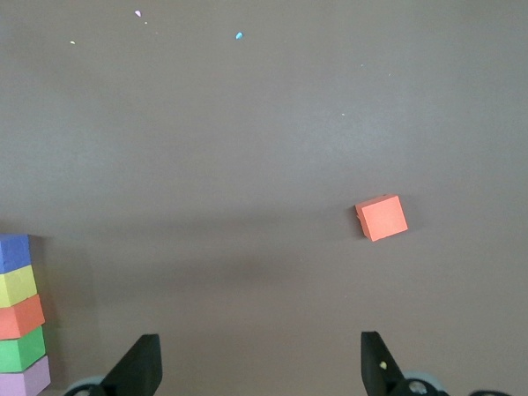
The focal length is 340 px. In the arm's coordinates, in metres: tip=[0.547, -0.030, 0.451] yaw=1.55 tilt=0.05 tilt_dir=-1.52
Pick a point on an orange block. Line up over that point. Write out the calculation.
Orange block: at (381, 213)
Going straight down, the gripper lands at: (288, 215)
Error right in the image ~ 0.152 m
Error up in the image ~ 0.010 m
Image right, in the arm's axes = (cos(yaw), sin(yaw)) = (cos(1.55), sin(1.55)) = (0.021, 1.000)
Image up, in the arm's axes = (-sin(yaw), cos(yaw)) = (-1.000, 0.021)
Move = error right * image right + error up * image up = 0.152 * (0.021, 1.000) + 0.010 * (-1.000, 0.021) = (-0.007, 0.152) m
Goal = tip + move = (0.547, -0.030) + (-0.007, 0.152) = (0.540, 0.122) m
Length of the move = sqrt((-0.007)**2 + 0.152**2) = 0.152 m
Lined up already (within 0.02 m)? 0.152 >= 0.02, so no
